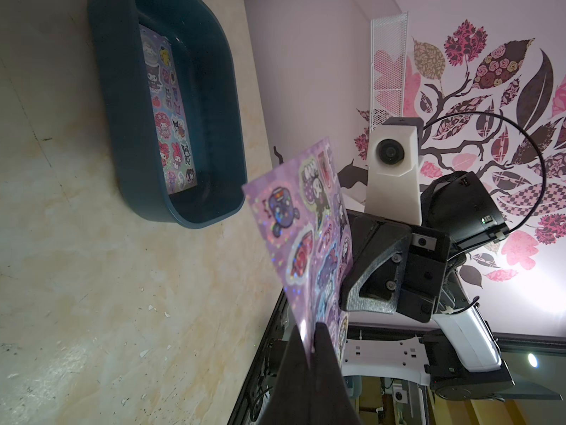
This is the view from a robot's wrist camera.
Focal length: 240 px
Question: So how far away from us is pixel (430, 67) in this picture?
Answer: 0.532 meters

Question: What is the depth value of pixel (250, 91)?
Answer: 0.551 meters

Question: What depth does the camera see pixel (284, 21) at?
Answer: 0.586 meters

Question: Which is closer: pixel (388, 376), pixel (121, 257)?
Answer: pixel (121, 257)

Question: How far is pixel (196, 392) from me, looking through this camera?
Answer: 0.355 meters

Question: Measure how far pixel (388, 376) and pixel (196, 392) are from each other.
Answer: 0.331 meters

